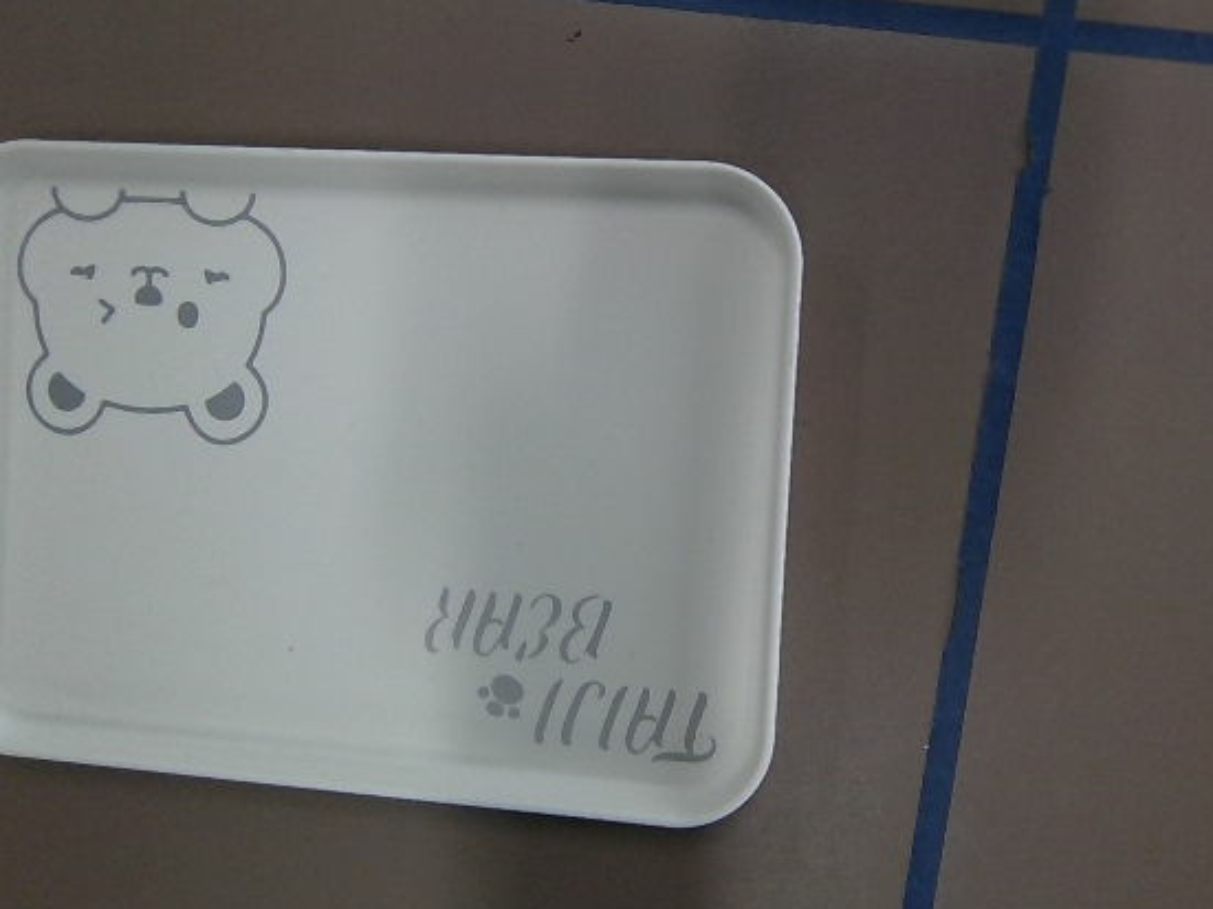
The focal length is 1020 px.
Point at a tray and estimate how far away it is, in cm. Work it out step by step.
Position in the image: (377, 461)
Edge pixels: (364, 790), (385, 154)
Apparent span = √((385 − 364)² + (790 − 154)²) = 636 px
True span ≈ 22.3 cm
Distance = focal length × true span / apparent span = 1020 × 22.3 / 636 = 35.8 cm
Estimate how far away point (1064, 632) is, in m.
0.338
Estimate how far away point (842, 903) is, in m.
0.348
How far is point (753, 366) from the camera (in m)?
0.344
